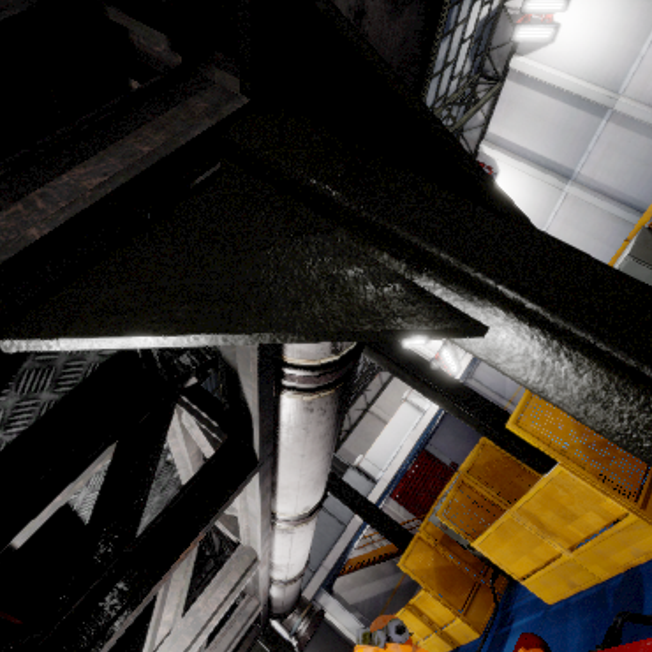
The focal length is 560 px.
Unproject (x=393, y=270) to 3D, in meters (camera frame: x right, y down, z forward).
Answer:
(0.12, -0.11, 1.02)

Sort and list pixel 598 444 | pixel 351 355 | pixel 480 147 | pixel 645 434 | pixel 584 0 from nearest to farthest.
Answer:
pixel 645 434
pixel 351 355
pixel 598 444
pixel 584 0
pixel 480 147

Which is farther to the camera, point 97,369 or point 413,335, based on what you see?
point 97,369

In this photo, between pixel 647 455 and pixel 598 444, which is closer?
pixel 647 455

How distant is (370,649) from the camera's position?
5374 millimetres

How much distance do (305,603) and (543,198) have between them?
20849 mm

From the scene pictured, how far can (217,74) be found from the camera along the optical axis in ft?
3.81

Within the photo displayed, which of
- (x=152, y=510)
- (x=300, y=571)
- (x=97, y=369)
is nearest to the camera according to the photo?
(x=97, y=369)

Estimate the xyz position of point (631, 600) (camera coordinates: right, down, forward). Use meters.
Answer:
(3.74, 3.29, 7.55)

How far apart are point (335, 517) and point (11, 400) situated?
21.6 m

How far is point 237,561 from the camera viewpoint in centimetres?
444

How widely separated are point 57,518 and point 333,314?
2.84m

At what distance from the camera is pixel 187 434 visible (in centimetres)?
346

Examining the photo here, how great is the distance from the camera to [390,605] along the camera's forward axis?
32.5 metres

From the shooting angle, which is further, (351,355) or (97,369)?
(97,369)

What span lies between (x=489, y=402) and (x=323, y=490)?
655 centimetres

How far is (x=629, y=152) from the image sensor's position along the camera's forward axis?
20445 millimetres

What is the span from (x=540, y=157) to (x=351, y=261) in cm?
2431

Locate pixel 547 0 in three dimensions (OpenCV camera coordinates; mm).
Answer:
(7328, -10827, 17798)

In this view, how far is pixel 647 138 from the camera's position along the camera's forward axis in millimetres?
19741

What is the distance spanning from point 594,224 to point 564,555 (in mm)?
17915

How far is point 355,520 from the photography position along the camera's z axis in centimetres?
2261

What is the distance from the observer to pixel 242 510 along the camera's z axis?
3.74 metres
